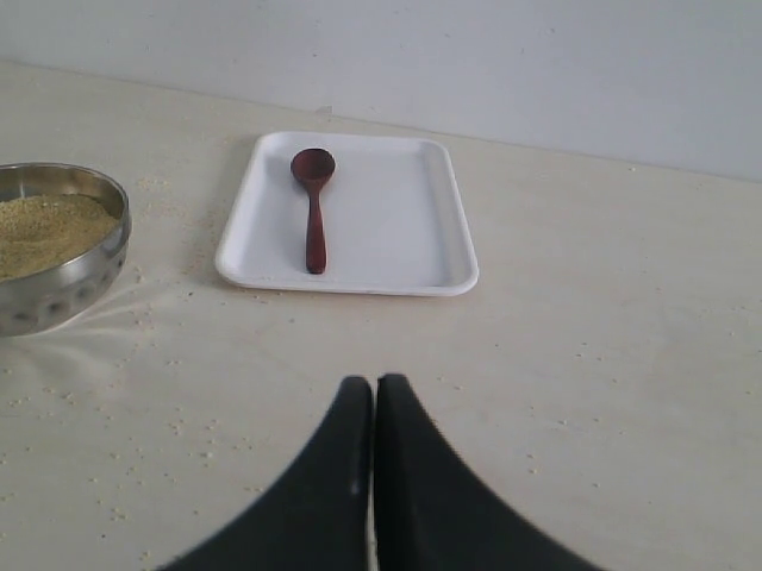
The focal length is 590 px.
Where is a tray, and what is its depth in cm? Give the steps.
Position in the image: (405, 227)
Opposite edges: (232, 207), (465, 220)
Size in pixels = sqrt((465 - 232)**2 + (220 - 207)**2) = 233 px
Physical size ~ 19.4 cm
Depth = focal length * physical size / size in pixels = 590 * 19.4 / 233 = 49.1 cm
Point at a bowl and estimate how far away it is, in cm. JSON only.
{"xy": [60, 290], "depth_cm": 32.7}
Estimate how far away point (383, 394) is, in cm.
10.5
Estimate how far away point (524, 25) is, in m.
0.574
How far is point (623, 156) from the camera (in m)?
0.631
